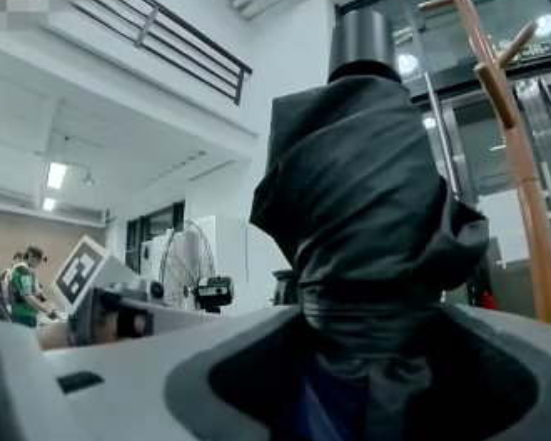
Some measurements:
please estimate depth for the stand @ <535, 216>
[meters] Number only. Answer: 0.18
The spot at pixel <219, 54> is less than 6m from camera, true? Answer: yes
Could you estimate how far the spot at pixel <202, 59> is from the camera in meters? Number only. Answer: 2.59
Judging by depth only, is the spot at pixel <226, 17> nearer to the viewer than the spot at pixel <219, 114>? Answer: no
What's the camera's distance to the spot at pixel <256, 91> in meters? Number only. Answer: 2.91
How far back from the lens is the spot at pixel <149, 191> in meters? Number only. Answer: 4.51
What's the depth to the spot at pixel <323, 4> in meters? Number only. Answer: 2.41
